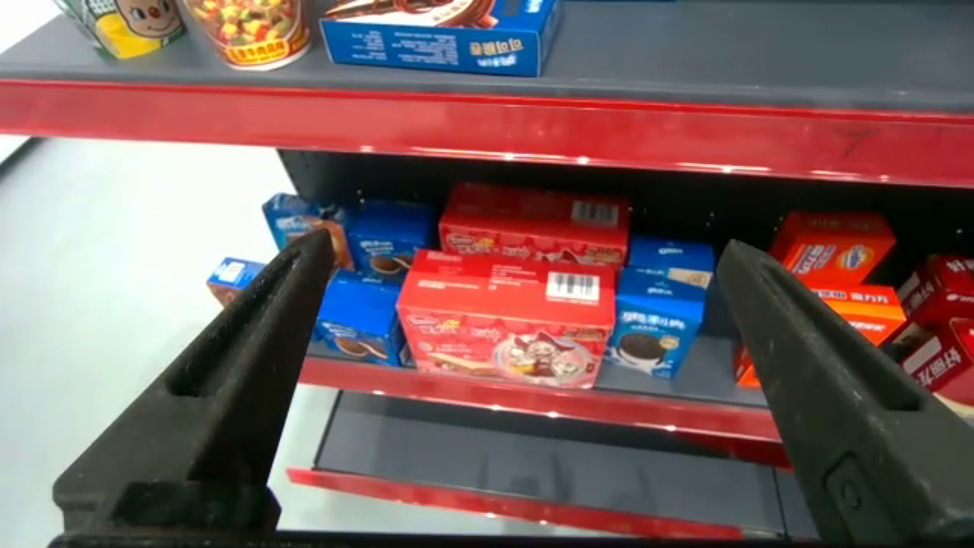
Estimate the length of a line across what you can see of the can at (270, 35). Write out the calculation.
Real size: about 6.4 cm
Opposite edges: (207, 35), (309, 35)
Size in the image = 309 - 207 = 102 px
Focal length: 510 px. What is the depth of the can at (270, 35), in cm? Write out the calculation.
Depth = focal length * real size / size in the image = 510 * 6.4 / 102 = 32.0 cm
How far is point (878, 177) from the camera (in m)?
0.309
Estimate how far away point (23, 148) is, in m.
2.052
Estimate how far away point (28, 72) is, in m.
0.375
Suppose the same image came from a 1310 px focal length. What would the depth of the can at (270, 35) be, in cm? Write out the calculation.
Depth = focal length * real size / size in the image = 1310 * 6.4 / 102 = 82.2 cm
